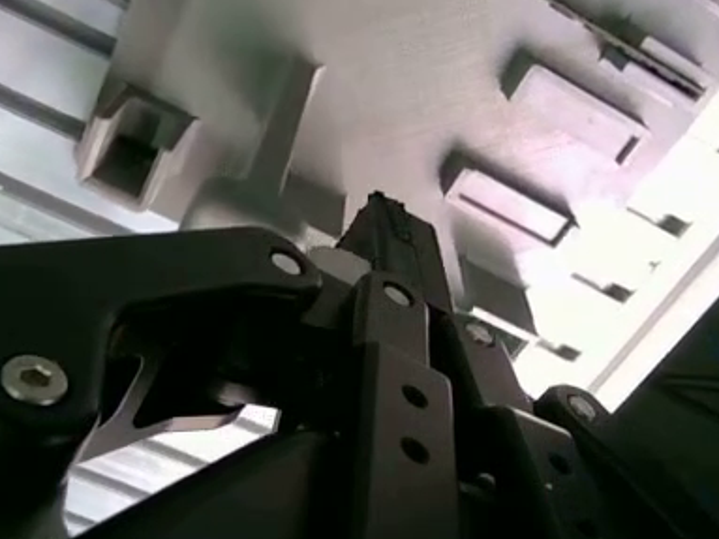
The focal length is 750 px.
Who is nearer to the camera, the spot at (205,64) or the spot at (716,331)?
spot at (205,64)
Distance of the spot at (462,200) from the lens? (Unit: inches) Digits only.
12
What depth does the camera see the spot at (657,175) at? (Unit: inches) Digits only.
13
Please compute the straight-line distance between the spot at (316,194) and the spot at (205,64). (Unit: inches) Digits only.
3
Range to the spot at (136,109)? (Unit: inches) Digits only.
12
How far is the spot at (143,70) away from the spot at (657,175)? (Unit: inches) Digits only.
9
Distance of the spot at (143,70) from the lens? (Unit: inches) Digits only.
12
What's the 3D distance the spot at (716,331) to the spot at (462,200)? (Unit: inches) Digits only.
44
